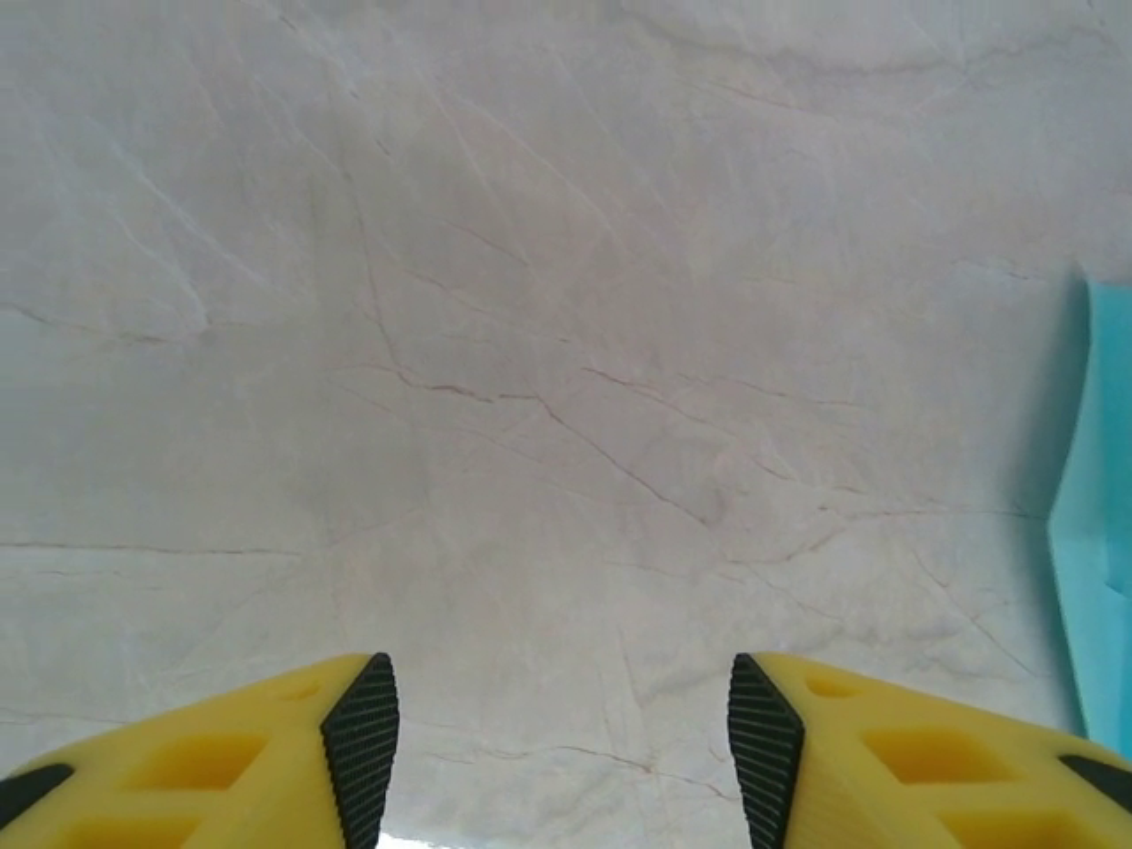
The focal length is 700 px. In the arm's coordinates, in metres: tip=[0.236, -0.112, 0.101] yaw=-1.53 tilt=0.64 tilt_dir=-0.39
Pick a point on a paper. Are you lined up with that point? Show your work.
Paper: at (1090, 522)
Going straight down, the gripper lands at: (456, 607)
Offset right in the image ~ 0.213 m
Offset up in the image ~ 0.018 m
Image right, in the arm's axes = (cos(yaw), sin(yaw)) = (cos(-1.53), sin(-1.53)) = (0.041, -0.999)
Image up, in the arm's axes = (-sin(yaw), cos(yaw)) = (0.999, 0.041)
Move = offset right * image right + offset up * image up = 0.213 * (0.041, -0.999) + 0.018 * (0.999, 0.041) = (0.027, -0.212) m
Target = tip + move = (0.236, -0.112) + (0.027, -0.212) = (0.263, -0.324) m
Length of the move = sqrt(0.027**2 + (-0.212)**2) = 0.214 m
Lined up (within 0.02 m)? 0.214 >= 0.02, so no
